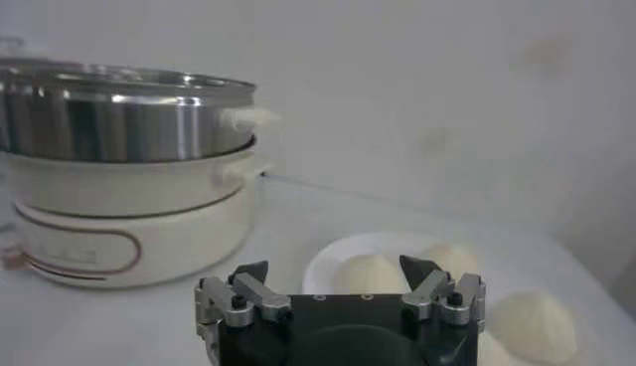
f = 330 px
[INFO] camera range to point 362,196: 27.7 inches.
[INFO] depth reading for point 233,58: 28.4 inches.
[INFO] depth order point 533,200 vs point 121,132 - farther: Point 533,200.
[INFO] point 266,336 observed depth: 5.3 inches.
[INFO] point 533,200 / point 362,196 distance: 12.8 inches.
